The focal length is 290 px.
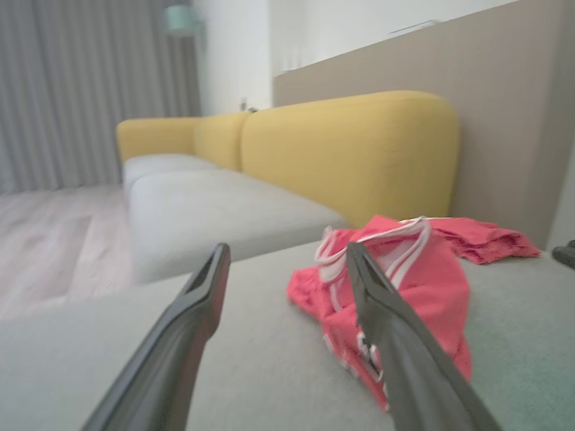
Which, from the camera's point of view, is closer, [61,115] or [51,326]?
[51,326]

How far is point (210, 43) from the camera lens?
289.3cm

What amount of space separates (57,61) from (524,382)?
12.946 feet

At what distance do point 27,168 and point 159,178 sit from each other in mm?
2597

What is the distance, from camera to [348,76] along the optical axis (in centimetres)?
131.1

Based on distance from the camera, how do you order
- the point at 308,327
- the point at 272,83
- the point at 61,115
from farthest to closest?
the point at 61,115 > the point at 272,83 > the point at 308,327

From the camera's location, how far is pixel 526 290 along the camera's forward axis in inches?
14.76

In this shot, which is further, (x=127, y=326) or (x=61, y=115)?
(x=61, y=115)

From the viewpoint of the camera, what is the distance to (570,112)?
783 mm

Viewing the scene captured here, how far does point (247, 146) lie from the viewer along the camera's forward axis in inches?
63.97

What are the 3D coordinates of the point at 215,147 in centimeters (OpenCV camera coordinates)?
(-51.9, -48.7, 211.4)

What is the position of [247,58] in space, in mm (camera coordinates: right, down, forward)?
(-299, -1153, 2185)

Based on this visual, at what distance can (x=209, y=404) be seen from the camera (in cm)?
21.4

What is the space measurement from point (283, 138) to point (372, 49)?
1.607ft

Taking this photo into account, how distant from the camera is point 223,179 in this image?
1.287 metres

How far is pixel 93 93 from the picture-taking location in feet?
9.943

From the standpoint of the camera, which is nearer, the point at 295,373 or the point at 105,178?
the point at 295,373

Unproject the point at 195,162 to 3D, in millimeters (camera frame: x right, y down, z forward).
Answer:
(-644, -370, 2056)

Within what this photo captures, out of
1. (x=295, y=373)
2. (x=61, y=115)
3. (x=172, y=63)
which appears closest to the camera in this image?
(x=295, y=373)

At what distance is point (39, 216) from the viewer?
203.4cm

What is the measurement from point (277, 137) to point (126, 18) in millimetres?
2918

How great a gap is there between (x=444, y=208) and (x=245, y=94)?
1.850 m

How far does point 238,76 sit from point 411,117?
1.962 meters
